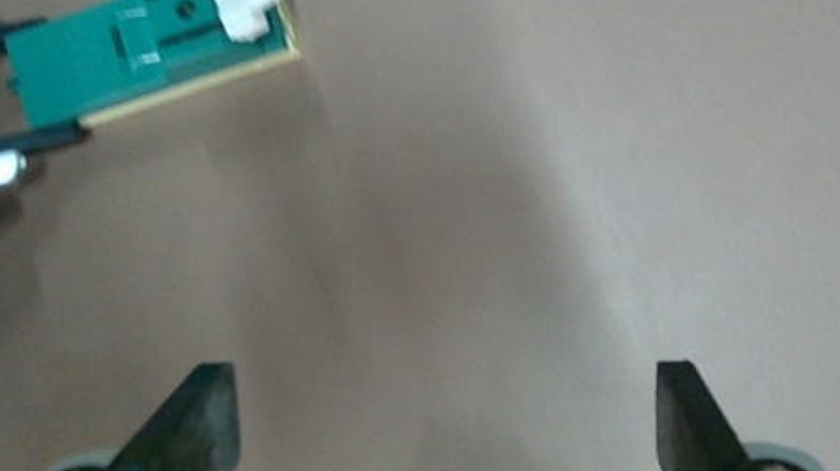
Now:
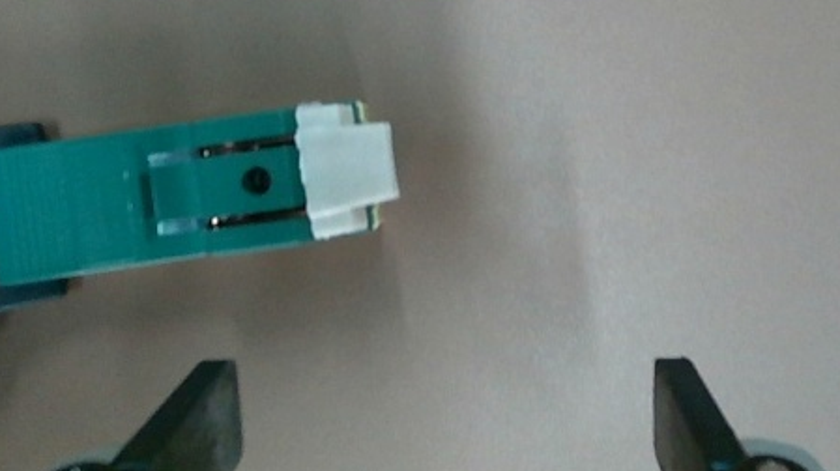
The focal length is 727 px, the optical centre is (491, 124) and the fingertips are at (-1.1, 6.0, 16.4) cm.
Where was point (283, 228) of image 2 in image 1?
[209, 37]
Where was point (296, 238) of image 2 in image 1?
[219, 42]
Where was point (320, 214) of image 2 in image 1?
[229, 17]
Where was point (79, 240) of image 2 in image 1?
[79, 84]
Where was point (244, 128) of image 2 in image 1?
out of view
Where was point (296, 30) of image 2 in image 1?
out of view
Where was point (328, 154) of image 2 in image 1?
out of view
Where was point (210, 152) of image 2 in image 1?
out of view
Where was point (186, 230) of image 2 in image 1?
[149, 62]
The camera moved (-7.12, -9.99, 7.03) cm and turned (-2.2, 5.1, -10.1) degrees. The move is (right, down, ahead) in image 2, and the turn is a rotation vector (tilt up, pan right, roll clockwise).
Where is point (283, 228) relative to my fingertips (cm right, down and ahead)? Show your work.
Match in image 1: (209, 37)
Lens distortion: small
With the camera's turn undone = (209, 37) rotated by (2.2, -5.1, 10.1) degrees = (153, -52)
Shift in y = -52 − 228 = -280 px
Pixels from centre = -52 − 124 = -176 px
Depth = (focal length × move down − pixels from centre × move ahead) / shift = (727 × (-9.99) − (-176) × 7.03) / (-280) = (-7262.73 − (-1237.28)) / (-280) = -6025.45 / (-280) = 21.5 cm
Right of the camera = (x − centre x) × depth / focal length = (283 − 491) × 21.5 / 727 = -6.2 cm
Down from the camera = (y − centre y) × depth / focal length = (228 − 124) × 21.5 / 727 = 3.1 cm
From the fingertips = (right, down, depth) − fingertips = (-6.2, 3.1, 21.5) − (-1.1, 6.0, 16.4) = (-5.1, -2.9, 5.1) cm
Between the fingers? no
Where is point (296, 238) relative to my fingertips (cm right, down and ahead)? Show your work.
Match in image 1: (219, 42)
Lens distortion: small
With the camera's turn undone = (219, 42) rotated by (2.2, -5.1, 10.1) degrees = (163, -44)
Shift in y = -44 − 238 = -282 px
Pixels from centre = -44 − 124 = -168 px
Depth = (focal length × move down − pixels from centre × move ahead) / shift = (727 × (-9.99) − (-168) × 7.03) / (-282) = (-7262.73 − (-1181.04)) / (-282) = -6081.69 / (-282) = 21.6 cm
Right of the camera = (x − centre x) × depth / focal length = (296 − 491) × 21.6 / 727 = -5.8 cm
Down from the camera = (y − centre y) × depth / focal length = (238 − 124) × 21.6 / 727 = 3.4 cm
From the fingertips = (right, down, depth) − fingertips = (-5.8, 3.4, 21.6) − (-1.1, 6.0, 16.4) = (-4.7, -2.6, 5.2) cm
Between the fingers? no
